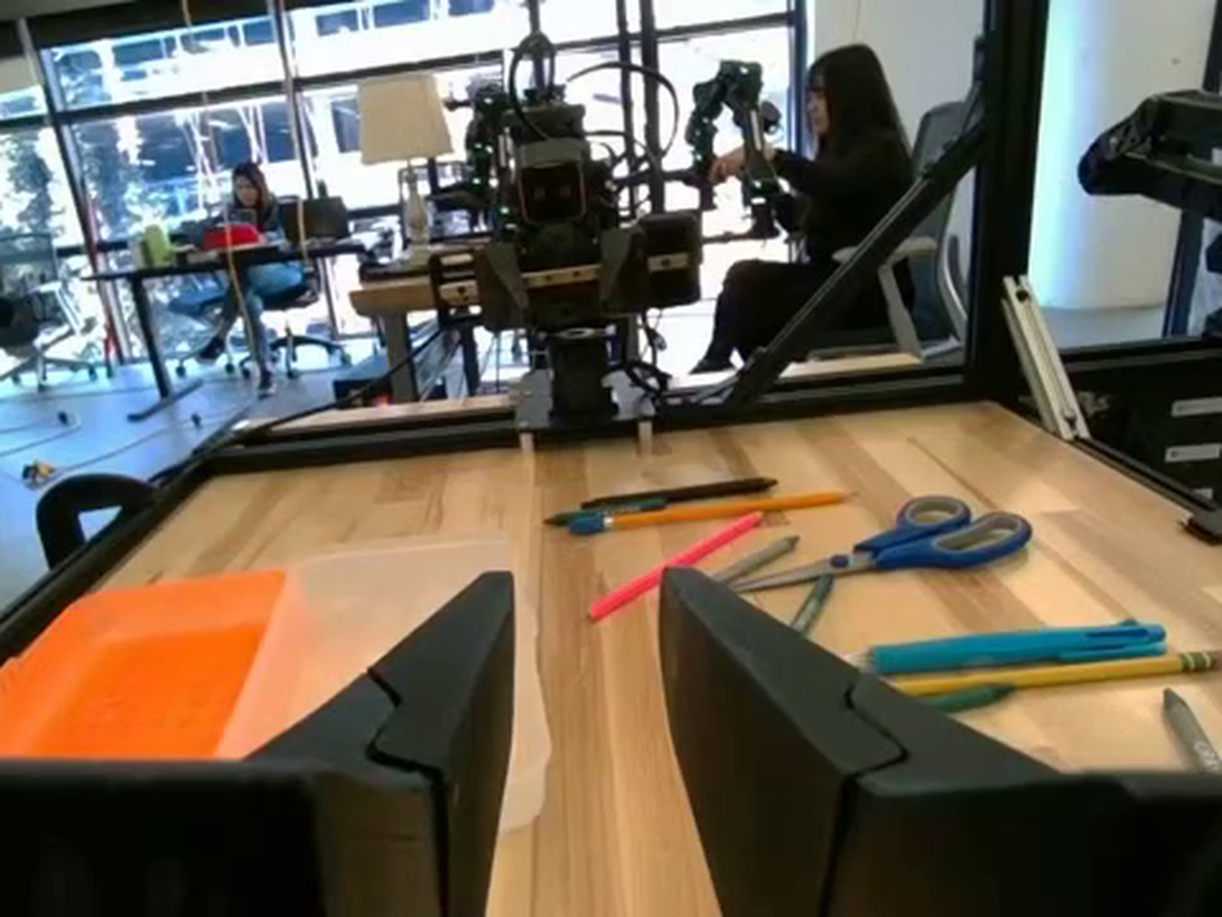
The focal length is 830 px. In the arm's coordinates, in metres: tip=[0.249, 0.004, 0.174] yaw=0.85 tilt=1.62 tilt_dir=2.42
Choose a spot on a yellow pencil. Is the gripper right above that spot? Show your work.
Yellow pencil: at (1065, 673)
Spot straight below the gripper: below the picture
Offset right in the picture ≈ 0.216 m
Offset up in the picture ≈ 0.225 m
Picture right, in the arm's axes = (cos(yaw), sin(yaw)) = (cos(0.85), sin(0.85)) = (0.660, 0.751)
Picture up, in the arm's axes = (-sin(yaw), cos(yaw)) = (-0.751, 0.660)
Move = offset right × picture right + offset up × picture up = 0.216 × (0.660, 0.751) + 0.225 × (-0.751, 0.660) = (-0.026, 0.311) m
Goal = tip + move = (0.249, 0.004) + (-0.026, 0.311) = (0.223, 0.315) m
Distance to move = √((-0.026)² + 0.311²) = 0.312 m
Lined up (within 0.02 m)? 0.312 ≥ 0.02, so no
